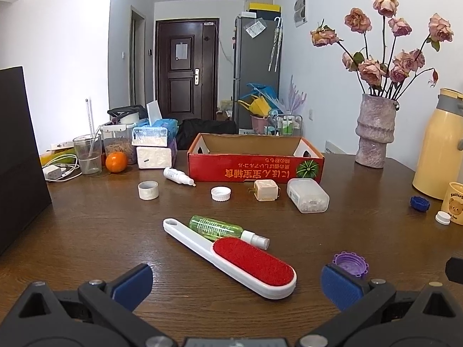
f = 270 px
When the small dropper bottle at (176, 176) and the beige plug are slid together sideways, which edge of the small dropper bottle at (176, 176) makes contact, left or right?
right
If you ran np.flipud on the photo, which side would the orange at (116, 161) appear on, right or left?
left
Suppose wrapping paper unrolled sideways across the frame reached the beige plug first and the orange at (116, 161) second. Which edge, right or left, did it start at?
right
